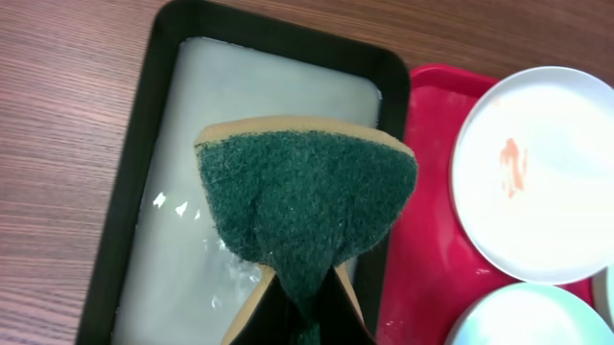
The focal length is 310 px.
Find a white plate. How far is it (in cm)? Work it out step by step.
Pixel: (533, 156)
Endpoints: (532, 69), (532, 281)
Size in pixels = 281 − 69 = 212 px
Real size ≈ 19.0 cm
Depth = focal length × real size / size in pixels = 310 × 19.0 / 212 = 27.8 cm
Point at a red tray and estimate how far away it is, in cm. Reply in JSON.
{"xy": [439, 274], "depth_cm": 27.0}
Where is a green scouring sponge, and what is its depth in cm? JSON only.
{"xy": [308, 176], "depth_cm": 7.4}
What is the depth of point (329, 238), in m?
0.080
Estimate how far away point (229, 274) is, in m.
0.241
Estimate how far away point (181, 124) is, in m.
0.242
